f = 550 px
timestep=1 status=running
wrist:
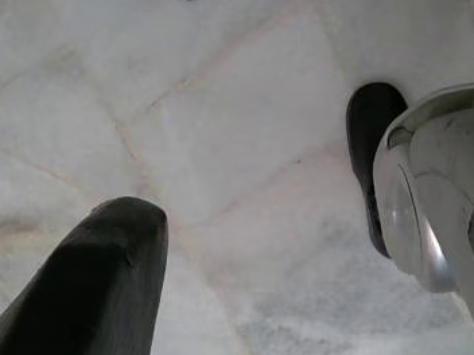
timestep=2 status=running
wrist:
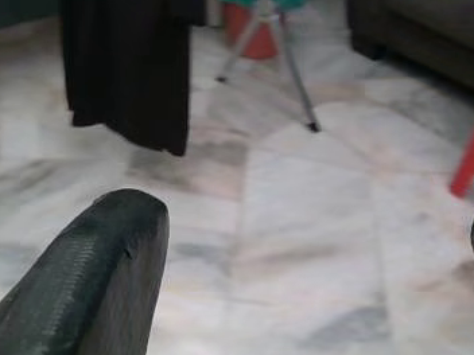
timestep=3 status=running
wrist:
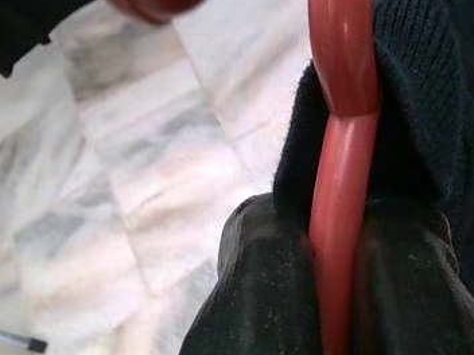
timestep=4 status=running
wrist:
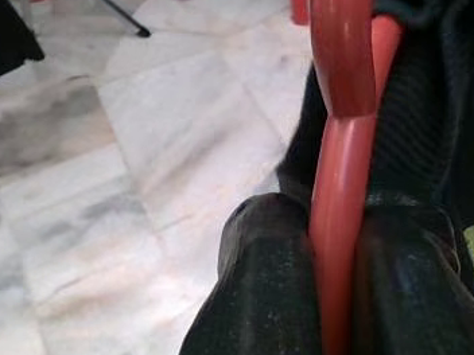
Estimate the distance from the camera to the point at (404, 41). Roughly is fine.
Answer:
It's about 88 millimetres away.
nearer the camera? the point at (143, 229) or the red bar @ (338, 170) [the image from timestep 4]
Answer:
The red bar @ (338, 170), it seems.
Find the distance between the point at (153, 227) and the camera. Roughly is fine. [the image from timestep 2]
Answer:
Its depth is about 94 millimetres.
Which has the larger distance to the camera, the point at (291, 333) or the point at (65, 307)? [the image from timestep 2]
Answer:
The point at (291, 333) sits farther back.
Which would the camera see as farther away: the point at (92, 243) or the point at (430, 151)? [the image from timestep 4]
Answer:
The point at (92, 243) is deeper.
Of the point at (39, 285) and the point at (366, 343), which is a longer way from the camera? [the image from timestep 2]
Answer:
The point at (366, 343) is farther.
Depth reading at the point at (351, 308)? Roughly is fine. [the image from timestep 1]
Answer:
Depth: 622 millimetres.
